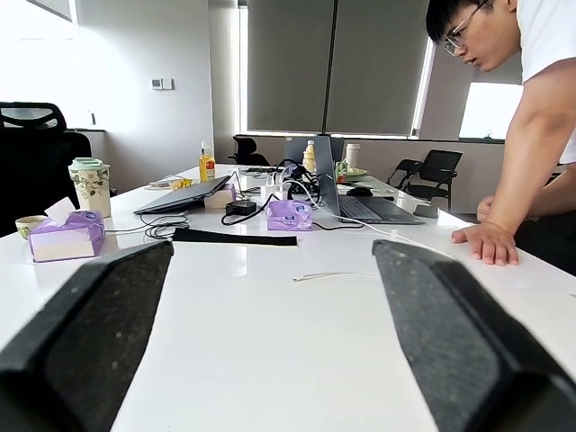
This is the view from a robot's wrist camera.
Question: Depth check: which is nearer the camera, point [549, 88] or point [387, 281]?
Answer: Point [387, 281].

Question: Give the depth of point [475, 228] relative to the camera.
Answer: About 63.5 centimetres.

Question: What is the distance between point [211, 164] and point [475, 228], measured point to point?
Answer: About 93.0 centimetres.

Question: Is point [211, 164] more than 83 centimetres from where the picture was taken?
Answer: Yes.

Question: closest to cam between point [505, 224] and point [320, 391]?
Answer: Point [320, 391].

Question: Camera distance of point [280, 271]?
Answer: About 48.7 centimetres.

